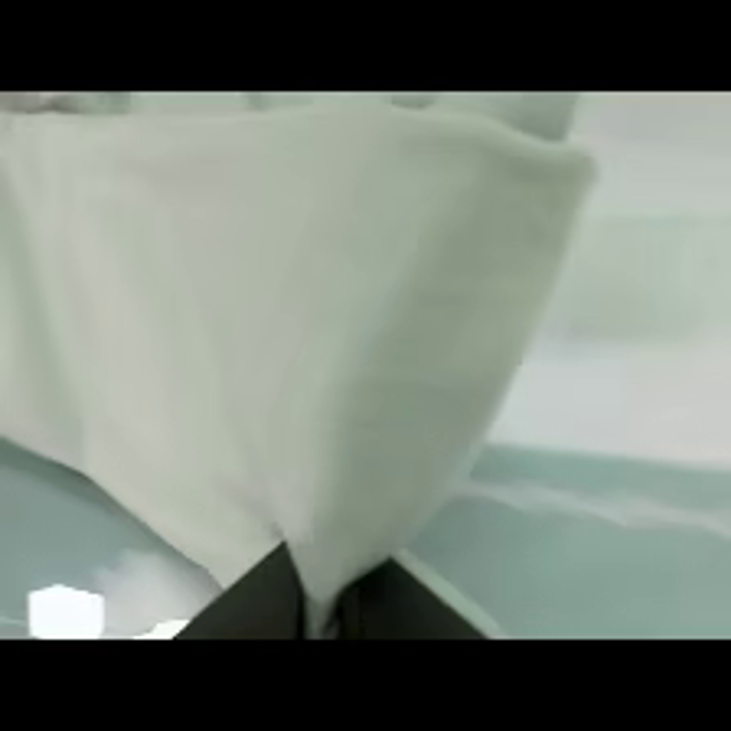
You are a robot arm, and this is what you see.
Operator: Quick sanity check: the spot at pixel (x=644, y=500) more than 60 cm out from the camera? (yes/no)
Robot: no
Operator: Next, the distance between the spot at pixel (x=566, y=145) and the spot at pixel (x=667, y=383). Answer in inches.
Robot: 3 in
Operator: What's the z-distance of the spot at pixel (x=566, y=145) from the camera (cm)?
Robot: 24 cm
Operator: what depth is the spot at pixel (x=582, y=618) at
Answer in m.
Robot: 0.27 m
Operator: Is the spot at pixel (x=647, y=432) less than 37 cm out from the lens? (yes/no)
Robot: yes
